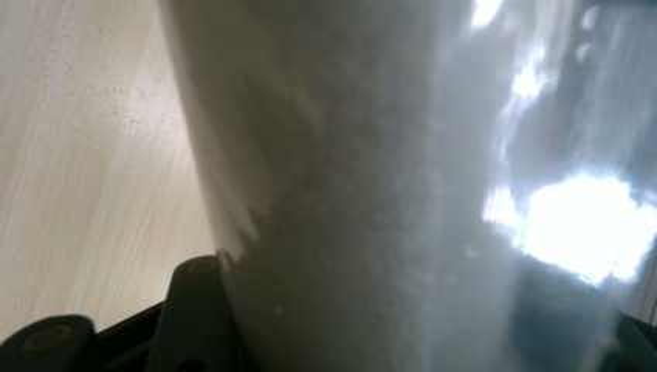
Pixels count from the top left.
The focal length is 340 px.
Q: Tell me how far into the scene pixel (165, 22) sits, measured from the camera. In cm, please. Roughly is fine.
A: 23 centimetres
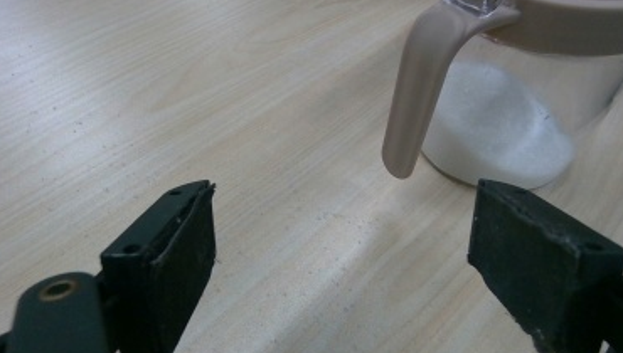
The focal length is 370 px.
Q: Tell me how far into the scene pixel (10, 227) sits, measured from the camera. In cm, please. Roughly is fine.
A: 17 centimetres
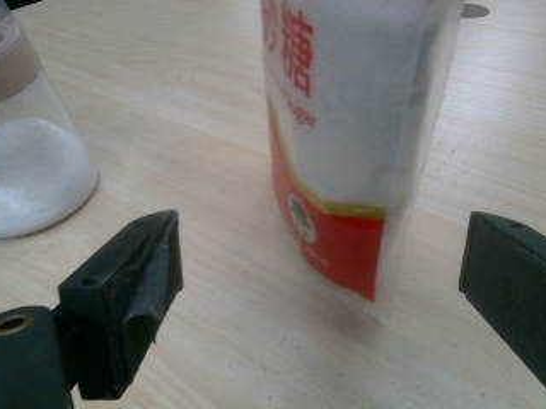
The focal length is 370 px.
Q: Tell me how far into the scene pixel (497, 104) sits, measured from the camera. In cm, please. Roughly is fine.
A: 27 centimetres
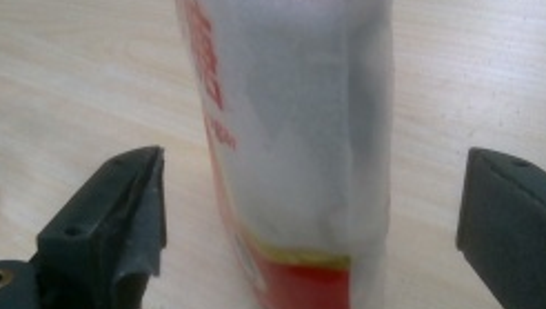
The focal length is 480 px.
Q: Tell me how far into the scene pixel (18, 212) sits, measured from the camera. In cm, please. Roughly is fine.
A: 23 centimetres
